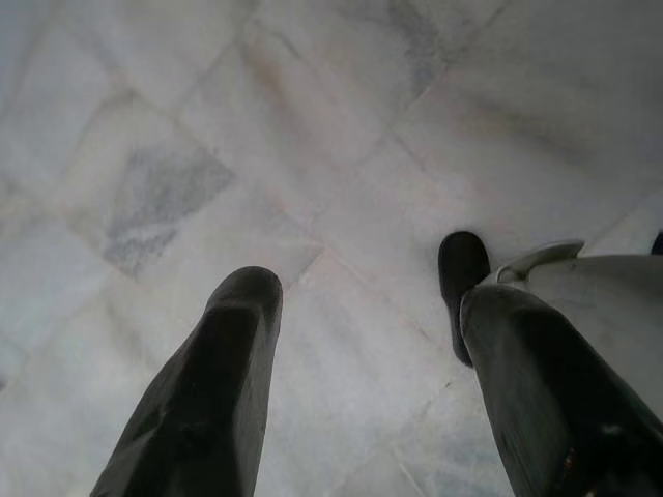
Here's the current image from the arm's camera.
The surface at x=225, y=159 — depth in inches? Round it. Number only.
27
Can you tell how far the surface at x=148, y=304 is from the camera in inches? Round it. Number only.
28
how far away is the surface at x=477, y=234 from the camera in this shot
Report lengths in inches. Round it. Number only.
24
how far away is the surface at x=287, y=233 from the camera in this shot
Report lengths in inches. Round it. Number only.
26
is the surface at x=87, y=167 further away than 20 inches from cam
Yes.
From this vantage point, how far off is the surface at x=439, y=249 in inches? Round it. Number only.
25
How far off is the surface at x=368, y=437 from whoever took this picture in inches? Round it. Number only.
26
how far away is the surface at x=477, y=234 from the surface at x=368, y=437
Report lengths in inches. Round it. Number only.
14
